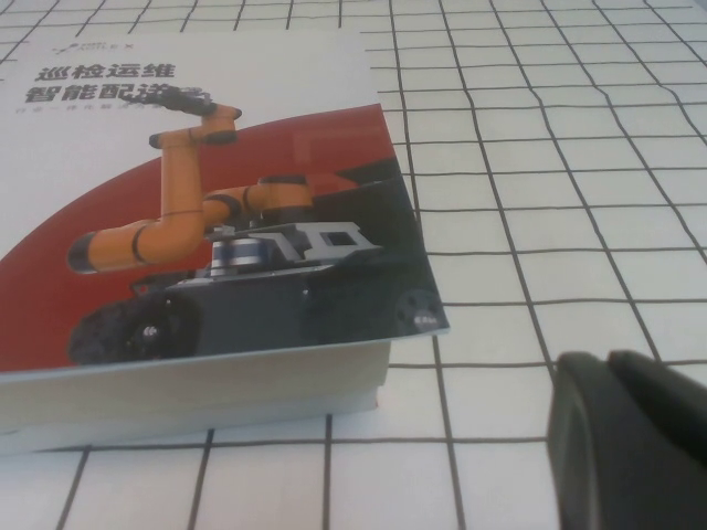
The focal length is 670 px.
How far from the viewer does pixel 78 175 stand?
1.016 feet

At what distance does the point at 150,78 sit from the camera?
0.387 metres

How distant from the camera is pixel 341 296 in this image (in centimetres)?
24.2

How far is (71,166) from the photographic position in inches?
12.43

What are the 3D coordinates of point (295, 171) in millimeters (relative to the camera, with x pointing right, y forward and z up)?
(-23, 312, 47)

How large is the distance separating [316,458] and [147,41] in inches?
11.76

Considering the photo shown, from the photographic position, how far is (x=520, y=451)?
0.261m

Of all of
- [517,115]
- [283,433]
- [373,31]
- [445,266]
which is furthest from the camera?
[373,31]

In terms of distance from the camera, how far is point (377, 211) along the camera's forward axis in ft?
0.933

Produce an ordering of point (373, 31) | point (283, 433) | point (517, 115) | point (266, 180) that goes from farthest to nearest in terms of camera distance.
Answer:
1. point (373, 31)
2. point (517, 115)
3. point (266, 180)
4. point (283, 433)

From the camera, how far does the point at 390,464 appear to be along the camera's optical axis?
0.845ft

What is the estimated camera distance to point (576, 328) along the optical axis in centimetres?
31.1

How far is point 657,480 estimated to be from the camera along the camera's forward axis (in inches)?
2.99

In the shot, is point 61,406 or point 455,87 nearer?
point 61,406

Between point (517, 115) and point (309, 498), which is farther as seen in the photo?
point (517, 115)

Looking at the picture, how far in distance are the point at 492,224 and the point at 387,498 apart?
0.183m

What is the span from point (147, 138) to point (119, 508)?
0.178m

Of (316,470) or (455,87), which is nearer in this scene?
(316,470)

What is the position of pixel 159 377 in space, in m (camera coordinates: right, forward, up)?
(-0.064, 0.233, -0.036)

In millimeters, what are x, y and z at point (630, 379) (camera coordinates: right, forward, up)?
(43, 102, -16)

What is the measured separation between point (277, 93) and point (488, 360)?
189 millimetres

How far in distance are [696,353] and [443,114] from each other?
0.249m

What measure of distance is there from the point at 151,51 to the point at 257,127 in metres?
0.120
